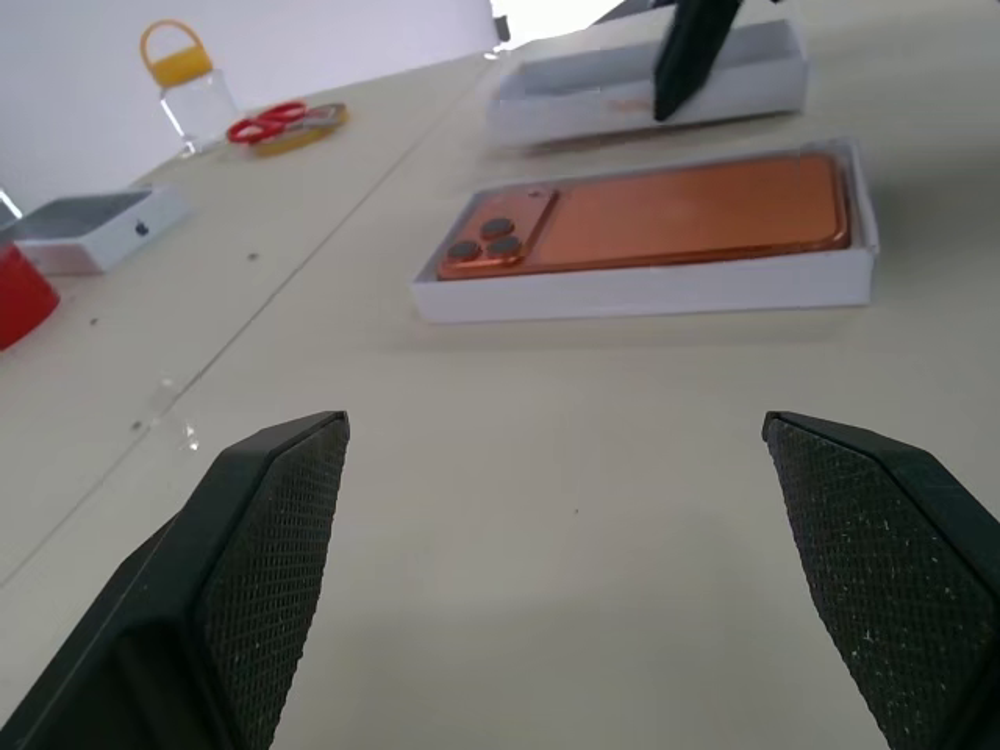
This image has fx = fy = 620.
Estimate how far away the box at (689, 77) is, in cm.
35.7
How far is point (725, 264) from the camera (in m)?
0.211
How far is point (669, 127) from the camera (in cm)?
35.5
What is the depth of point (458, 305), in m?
0.261
